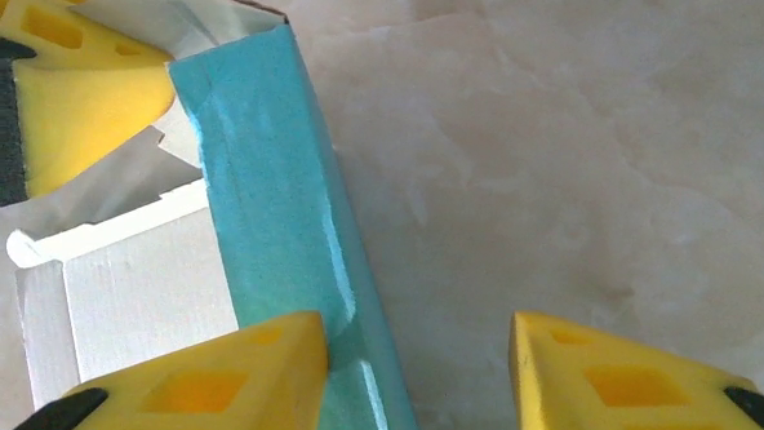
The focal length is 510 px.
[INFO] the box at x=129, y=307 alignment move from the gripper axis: Left by 13.9 cm; down by 10.7 cm.
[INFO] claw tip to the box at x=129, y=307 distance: 21.3 cm.
